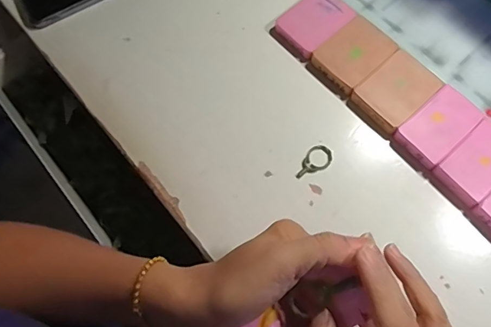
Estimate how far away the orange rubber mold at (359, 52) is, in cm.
41.3
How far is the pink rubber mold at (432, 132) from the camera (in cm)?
38.7
